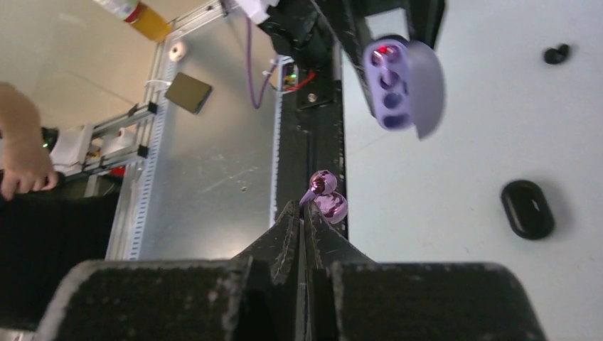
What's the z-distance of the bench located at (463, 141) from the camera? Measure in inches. 15.4 in
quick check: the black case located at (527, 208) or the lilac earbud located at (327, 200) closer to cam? the lilac earbud
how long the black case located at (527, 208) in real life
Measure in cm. 6.5 cm
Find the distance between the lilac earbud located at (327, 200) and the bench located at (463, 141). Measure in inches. 12.5 in
